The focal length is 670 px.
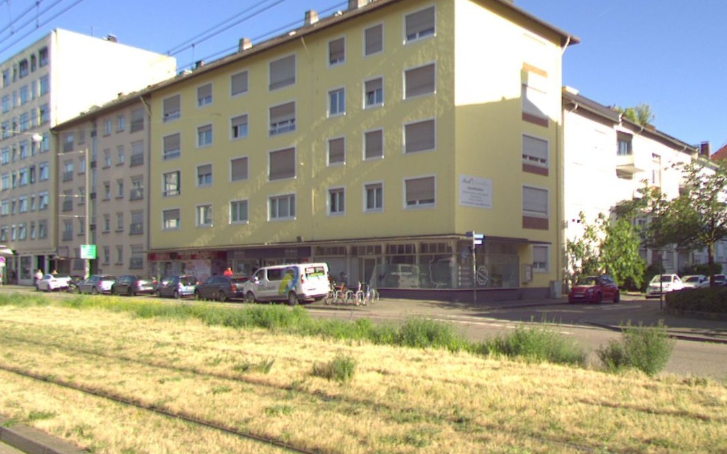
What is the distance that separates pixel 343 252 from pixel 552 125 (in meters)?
14.2

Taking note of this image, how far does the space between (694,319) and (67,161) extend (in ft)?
203

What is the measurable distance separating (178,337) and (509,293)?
2392cm

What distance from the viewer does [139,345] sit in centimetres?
1325

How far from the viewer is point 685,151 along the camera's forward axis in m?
62.5

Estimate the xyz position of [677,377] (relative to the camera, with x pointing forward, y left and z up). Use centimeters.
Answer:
(939, -460, -214)

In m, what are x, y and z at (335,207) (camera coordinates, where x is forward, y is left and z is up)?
(39.26, 1.53, 1.12)

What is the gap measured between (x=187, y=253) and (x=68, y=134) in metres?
27.6

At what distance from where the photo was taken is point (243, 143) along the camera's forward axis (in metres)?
45.8

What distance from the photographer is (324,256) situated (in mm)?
40432

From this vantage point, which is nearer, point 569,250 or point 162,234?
point 569,250

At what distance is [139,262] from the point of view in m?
56.2

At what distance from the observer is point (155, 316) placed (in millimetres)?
18267

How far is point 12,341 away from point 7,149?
72.5 m

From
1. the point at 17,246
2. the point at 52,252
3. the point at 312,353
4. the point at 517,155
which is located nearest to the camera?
the point at 312,353

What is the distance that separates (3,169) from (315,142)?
53783mm

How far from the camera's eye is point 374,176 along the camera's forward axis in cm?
3653

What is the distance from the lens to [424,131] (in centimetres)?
3408

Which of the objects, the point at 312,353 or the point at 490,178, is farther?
the point at 490,178

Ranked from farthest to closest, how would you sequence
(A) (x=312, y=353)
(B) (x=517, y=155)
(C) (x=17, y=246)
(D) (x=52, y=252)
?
(C) (x=17, y=246)
(D) (x=52, y=252)
(B) (x=517, y=155)
(A) (x=312, y=353)

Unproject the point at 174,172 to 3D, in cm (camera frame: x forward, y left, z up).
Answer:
(5233, 1405, 394)

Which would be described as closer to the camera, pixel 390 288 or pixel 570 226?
pixel 390 288

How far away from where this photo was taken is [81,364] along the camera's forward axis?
10378 mm
